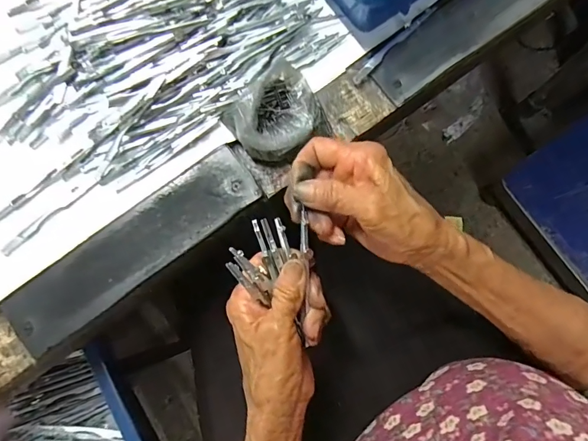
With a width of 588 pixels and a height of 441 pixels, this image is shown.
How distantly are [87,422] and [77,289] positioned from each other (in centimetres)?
21.8

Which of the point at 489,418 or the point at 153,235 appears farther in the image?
the point at 153,235

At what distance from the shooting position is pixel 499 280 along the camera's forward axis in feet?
0.92

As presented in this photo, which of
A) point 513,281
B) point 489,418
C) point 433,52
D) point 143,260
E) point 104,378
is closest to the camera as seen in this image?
point 489,418

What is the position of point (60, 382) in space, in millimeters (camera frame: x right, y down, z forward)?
(-260, 181, 456)

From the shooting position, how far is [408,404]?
300 millimetres

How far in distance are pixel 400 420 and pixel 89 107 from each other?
355 mm

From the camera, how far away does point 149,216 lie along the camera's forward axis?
13.01 inches

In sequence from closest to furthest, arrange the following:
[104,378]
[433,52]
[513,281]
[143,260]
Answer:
[513,281]
[143,260]
[433,52]
[104,378]

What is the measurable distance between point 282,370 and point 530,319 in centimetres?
18.0

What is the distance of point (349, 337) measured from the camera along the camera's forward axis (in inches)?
17.95

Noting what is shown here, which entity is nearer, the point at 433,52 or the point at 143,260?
the point at 143,260

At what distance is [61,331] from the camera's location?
1.021 ft

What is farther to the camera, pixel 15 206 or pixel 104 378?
pixel 104 378

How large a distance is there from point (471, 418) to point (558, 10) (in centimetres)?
131.6

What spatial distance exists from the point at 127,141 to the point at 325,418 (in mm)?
345

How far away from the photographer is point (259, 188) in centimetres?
34.2

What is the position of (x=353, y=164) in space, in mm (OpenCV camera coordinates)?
(40, -37, 268)

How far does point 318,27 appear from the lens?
1.241 ft

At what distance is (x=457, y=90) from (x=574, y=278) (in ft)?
1.83

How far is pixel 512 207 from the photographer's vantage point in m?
0.96

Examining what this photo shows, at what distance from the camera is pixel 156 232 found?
0.33 metres

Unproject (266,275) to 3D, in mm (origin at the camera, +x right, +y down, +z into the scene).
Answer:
(-20, 40, 293)
